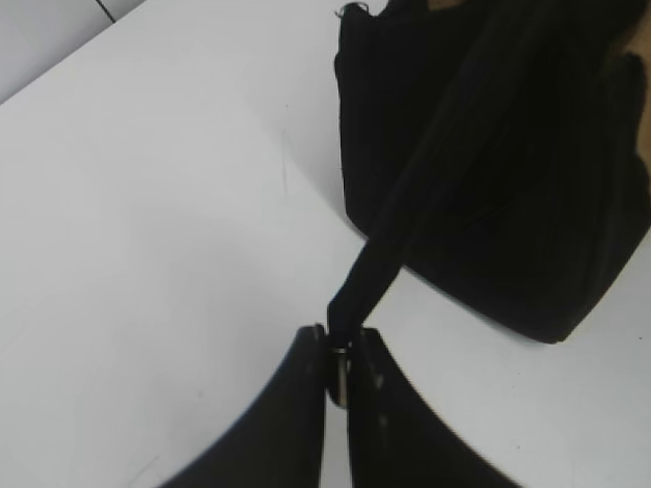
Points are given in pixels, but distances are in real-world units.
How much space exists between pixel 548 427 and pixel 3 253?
0.40m

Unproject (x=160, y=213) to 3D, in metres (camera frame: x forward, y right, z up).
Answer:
(0.380, -0.123, 0.023)

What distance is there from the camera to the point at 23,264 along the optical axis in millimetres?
389

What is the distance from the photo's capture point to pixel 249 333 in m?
0.34

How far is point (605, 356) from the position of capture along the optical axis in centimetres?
28.9

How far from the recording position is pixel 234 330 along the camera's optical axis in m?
0.34

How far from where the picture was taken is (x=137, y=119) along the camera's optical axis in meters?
0.41

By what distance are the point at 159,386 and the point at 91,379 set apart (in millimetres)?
50

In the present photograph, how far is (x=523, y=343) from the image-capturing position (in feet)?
0.98

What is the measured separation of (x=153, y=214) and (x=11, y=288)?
0.12 m

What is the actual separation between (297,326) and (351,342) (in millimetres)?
225

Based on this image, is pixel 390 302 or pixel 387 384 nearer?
pixel 387 384

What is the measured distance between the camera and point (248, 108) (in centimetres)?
39.6

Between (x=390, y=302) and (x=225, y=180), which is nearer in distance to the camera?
(x=390, y=302)

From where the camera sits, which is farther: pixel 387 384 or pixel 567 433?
pixel 567 433

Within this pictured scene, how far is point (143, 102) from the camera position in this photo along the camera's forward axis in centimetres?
41.9

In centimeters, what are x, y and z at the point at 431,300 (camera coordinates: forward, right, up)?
(31.8, 6.6, -3.5)
